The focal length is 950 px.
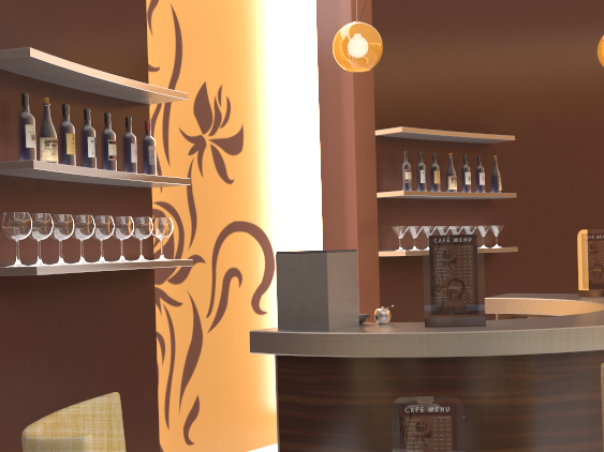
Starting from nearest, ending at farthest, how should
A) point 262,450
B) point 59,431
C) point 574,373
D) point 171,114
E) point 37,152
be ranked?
point 59,431, point 574,373, point 37,152, point 171,114, point 262,450

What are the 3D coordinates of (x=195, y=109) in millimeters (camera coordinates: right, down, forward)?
(-722, -789, 6486)

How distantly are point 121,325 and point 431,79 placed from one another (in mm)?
3501

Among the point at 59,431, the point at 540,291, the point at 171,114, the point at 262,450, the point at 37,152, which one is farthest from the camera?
the point at 540,291

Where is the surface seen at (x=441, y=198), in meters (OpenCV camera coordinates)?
(1.06, -0.21, 7.27)

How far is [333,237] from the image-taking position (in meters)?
8.01

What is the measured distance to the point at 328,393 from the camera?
3960 mm

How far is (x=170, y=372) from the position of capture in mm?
6203

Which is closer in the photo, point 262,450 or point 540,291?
point 262,450

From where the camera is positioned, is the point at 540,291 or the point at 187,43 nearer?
the point at 187,43

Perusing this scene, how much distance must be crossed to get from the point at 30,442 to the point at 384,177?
4.76 m

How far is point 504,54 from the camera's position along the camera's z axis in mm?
7755

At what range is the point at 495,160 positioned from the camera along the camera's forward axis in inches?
295

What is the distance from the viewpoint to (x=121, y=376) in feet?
15.7

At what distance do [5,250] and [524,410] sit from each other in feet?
7.38

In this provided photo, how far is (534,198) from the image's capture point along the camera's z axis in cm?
788

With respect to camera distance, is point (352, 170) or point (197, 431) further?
point (352, 170)

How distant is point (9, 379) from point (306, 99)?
405 cm

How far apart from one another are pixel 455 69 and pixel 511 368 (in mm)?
4035

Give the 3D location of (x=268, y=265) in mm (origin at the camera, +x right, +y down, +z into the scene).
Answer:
(-246, 291, 7029)

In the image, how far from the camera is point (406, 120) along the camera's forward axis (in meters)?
7.07

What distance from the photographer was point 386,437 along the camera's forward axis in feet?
12.7

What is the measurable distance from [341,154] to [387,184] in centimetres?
113
